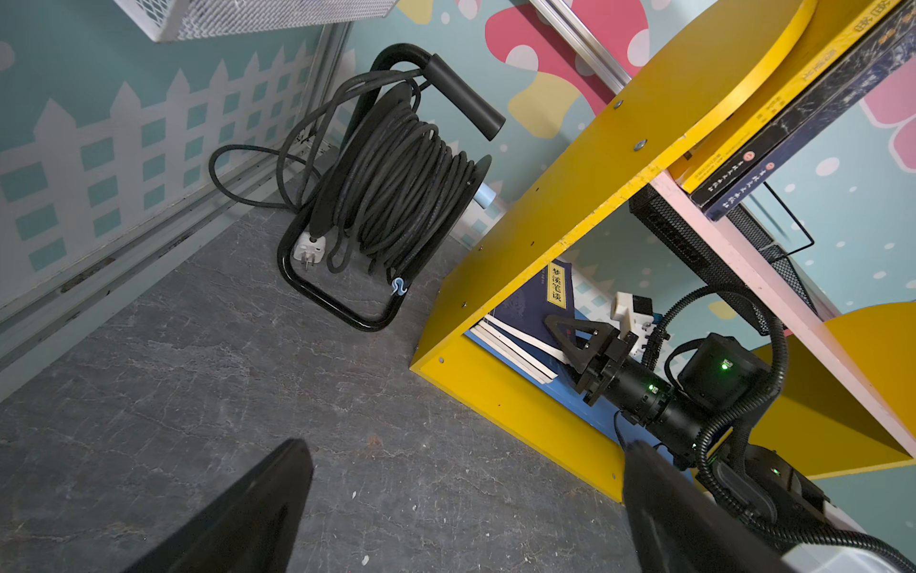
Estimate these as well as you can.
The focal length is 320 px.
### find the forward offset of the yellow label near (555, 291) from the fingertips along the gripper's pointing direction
Around 35.8 centimeters forward.

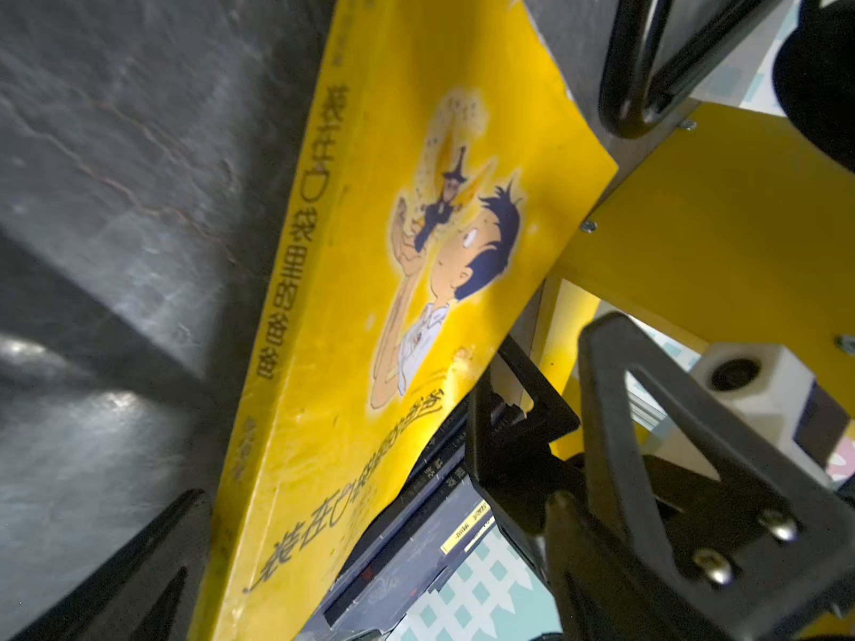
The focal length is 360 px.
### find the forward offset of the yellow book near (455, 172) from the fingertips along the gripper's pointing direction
Around 4.3 centimeters forward.

